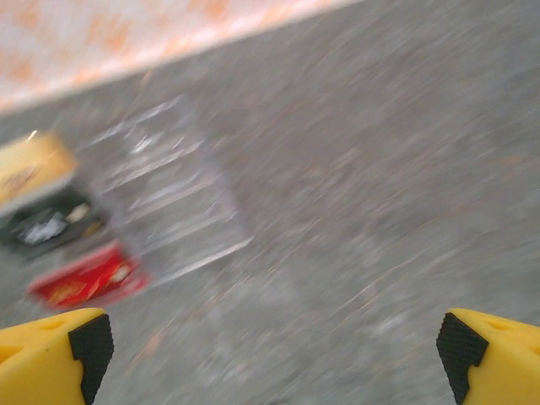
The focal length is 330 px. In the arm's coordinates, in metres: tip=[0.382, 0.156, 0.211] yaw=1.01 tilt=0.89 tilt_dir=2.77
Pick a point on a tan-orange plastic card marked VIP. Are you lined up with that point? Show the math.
Tan-orange plastic card marked VIP: pixel (35, 160)
Going straight down, the gripper lands at: (329, 338)
Error right in the picture ≈ -0.211 m
Error up in the picture ≈ 0.126 m
Picture right, in the arm's axes = (cos(yaw), sin(yaw)) = (cos(1.01), sin(1.01)) = (0.532, 0.847)
Picture up, in the arm's axes = (-sin(yaw), cos(yaw)) = (-0.847, 0.532)
Move = error right × picture right + error up × picture up = -0.211 × (0.532, 0.847) + 0.126 × (-0.847, 0.532) = (-0.219, -0.112) m
New position = tip + move = (0.382, 0.156) + (-0.219, -0.112) = (0.163, 0.044) m
Length of the move = √((-0.219)² + (-0.112)²) = 0.246 m
Lined up (within 0.02 m)? 0.246 ≥ 0.02, so no
